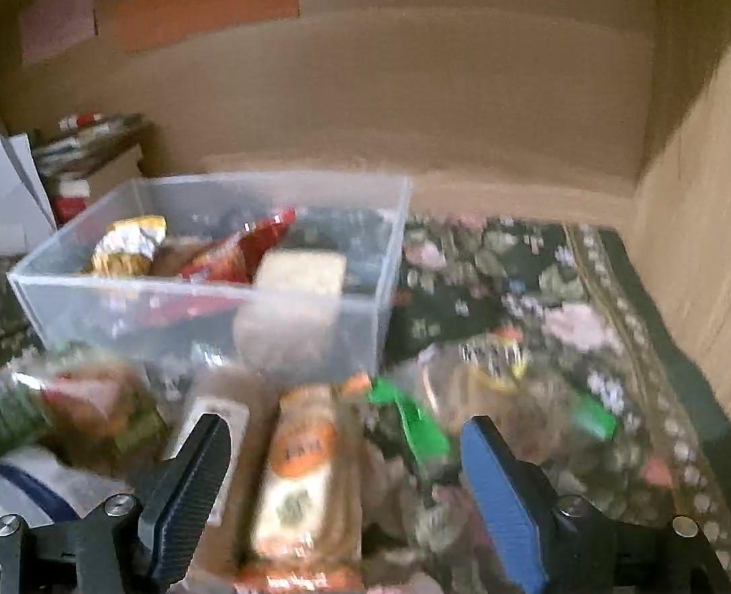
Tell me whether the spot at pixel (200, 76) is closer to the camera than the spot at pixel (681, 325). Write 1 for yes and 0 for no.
0
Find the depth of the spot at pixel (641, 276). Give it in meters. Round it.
0.31 meters.
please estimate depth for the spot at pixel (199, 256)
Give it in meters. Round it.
0.30 meters.
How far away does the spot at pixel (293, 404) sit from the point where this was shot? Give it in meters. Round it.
0.18 meters.
